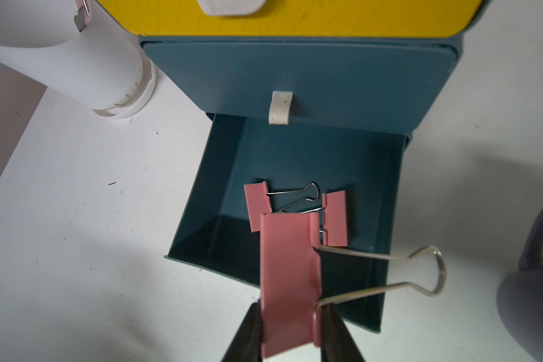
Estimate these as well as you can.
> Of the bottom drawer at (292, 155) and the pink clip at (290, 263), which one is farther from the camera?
the bottom drawer
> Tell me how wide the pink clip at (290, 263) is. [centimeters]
2.5 centimeters
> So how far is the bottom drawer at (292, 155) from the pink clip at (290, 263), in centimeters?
18.1 centimeters
